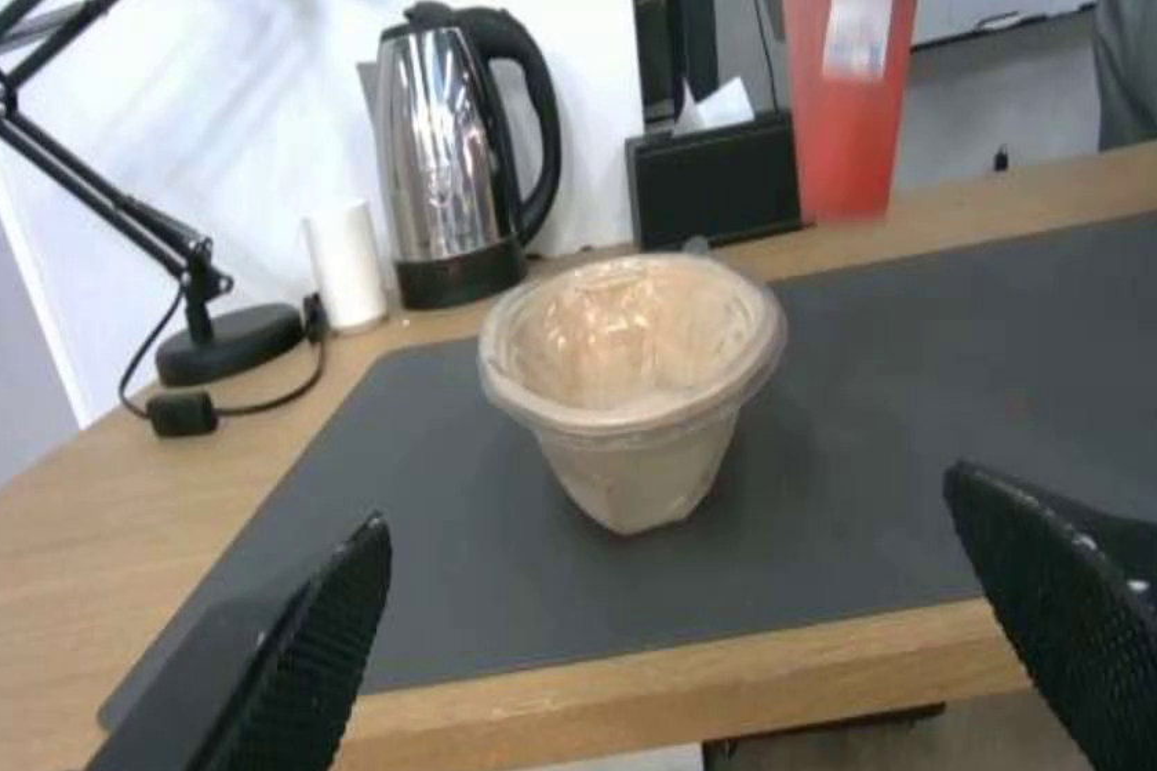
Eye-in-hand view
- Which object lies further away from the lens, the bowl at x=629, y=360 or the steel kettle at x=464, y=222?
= steel kettle
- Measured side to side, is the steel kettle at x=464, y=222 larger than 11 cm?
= Yes.
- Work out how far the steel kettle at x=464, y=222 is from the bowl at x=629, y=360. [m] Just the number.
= 0.379
